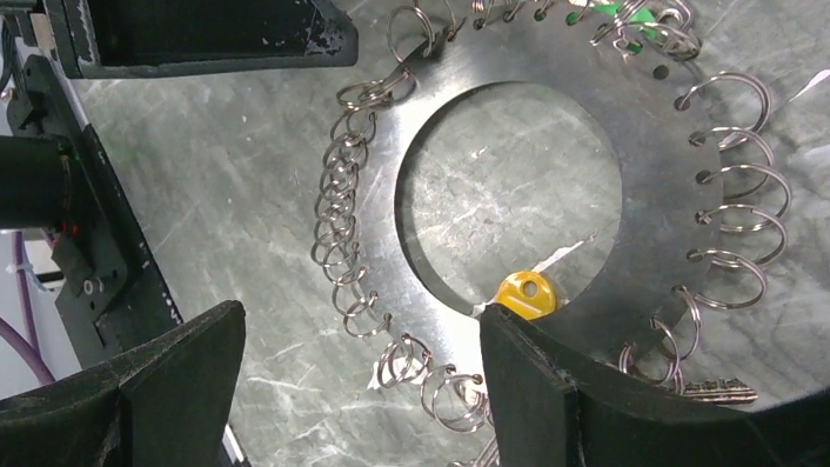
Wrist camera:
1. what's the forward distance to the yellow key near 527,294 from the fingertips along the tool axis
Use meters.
About 0.026 m, forward only.
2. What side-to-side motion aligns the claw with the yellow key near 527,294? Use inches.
2.3 in right, roughly.
